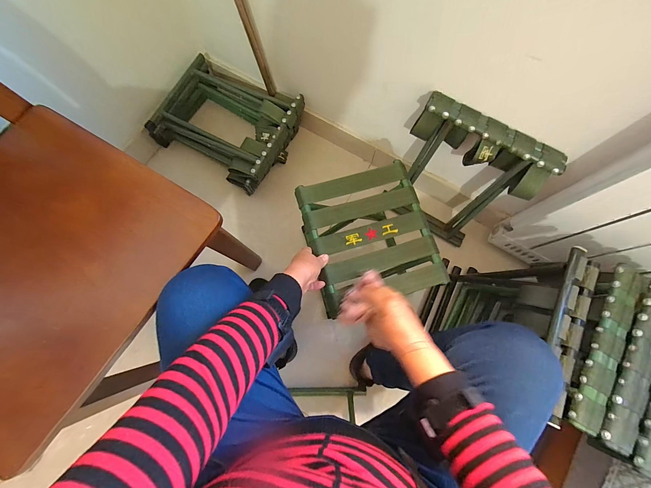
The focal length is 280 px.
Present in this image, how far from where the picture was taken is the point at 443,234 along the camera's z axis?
0.875 meters

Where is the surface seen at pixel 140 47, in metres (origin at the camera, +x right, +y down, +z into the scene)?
(-0.526, -0.559, 0.786)

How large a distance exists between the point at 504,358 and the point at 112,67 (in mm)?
1088

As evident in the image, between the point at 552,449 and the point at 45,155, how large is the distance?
1213 millimetres

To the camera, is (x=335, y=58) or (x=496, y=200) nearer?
(x=335, y=58)

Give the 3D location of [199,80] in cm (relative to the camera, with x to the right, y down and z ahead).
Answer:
(-41.2, -53.4, 90.4)

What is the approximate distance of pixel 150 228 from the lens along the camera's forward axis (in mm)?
469

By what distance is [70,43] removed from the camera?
0.630 m

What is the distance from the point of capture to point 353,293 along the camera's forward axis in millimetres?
522

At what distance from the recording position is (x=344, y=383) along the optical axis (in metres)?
0.799

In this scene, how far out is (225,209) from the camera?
92.1 centimetres

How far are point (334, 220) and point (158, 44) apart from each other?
78.7 centimetres

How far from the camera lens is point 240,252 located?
2.286 feet

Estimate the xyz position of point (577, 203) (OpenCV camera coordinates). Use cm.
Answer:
(51.3, -8.2, 56.3)

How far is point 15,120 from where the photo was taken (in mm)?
489

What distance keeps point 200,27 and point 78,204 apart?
77.2 cm

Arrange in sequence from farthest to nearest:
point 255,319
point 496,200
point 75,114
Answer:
point 496,200, point 75,114, point 255,319

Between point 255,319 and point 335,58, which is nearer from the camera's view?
point 255,319

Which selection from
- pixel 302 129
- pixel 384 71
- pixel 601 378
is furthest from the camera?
pixel 302 129

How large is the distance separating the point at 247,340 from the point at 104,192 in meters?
0.381

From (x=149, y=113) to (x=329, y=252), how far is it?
78.7 cm

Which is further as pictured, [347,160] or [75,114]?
[347,160]

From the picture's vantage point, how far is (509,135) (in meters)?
0.567
